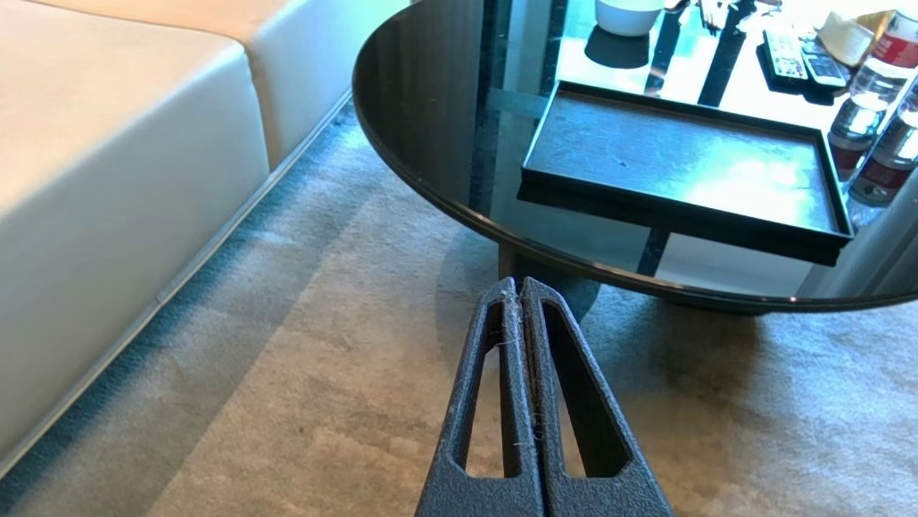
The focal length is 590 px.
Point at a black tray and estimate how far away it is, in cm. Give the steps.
Position in the image: (696, 170)
Edge pixels: (534, 136), (842, 201)
Size in the image = sqrt((842 - 534)**2 + (201 - 136)**2) = 315 px
Actual size ~ 36.3 cm
Depth = focal length * actual size / size in the image = 590 * 36.3 / 315 = 68.0 cm
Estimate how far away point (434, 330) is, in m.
1.09
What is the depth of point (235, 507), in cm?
84.4
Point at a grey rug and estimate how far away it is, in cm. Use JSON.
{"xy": [204, 505], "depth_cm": 84.5}
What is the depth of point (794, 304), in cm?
56.1
